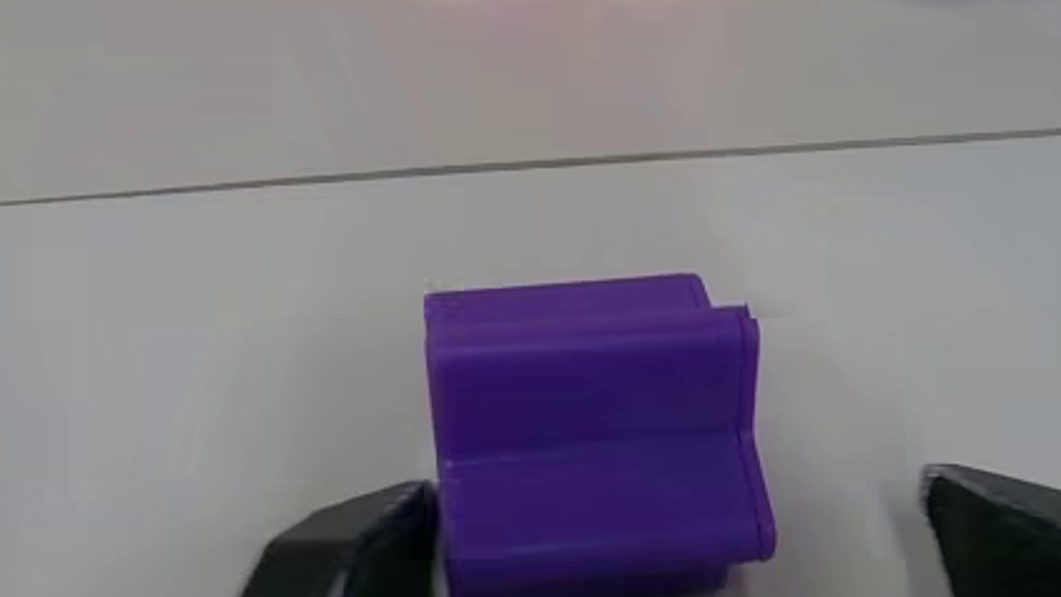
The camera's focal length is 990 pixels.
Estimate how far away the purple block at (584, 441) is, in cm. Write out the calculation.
Physical size ≈ 3.1 cm
Opposite edges: (438, 455), (750, 427)
Apparent size = √((750 - 438)² + (455 - 427)²) = 313 px
Depth = focal length × physical size / apparent size = 990 × 3.1 / 313 = 9.8 cm
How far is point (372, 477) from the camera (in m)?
0.11
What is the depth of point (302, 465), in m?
0.11
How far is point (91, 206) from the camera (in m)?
0.13
